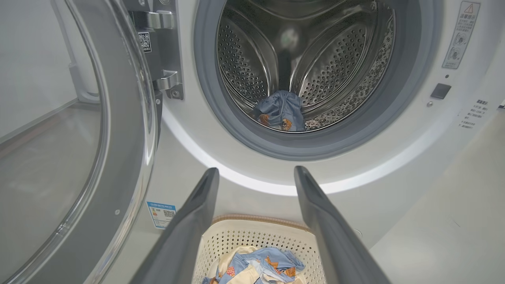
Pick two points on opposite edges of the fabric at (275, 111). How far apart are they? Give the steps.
Physical span: about 11.0 cm
Endpoints: (251, 111), (301, 111)
Span in the image = 301 - 251 = 50 px
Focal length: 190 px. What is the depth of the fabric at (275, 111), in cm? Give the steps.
Distance = focal length * physical span / span in the image = 190 * 11.0 / 50 = 41.8 cm
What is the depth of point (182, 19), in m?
0.232
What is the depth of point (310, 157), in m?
0.351
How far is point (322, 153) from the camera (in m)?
0.343
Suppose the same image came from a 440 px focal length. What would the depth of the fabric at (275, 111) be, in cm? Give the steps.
Distance = focal length * physical span / span in the image = 440 * 11.0 / 50 = 96.8 cm
